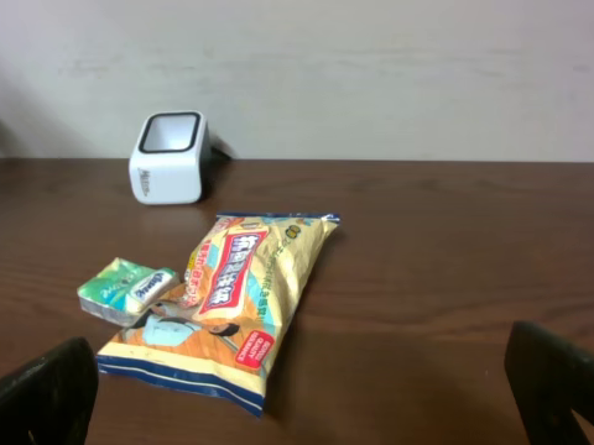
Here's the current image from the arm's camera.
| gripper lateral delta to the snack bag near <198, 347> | 0.06 m to the left |
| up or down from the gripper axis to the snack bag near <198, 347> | down |
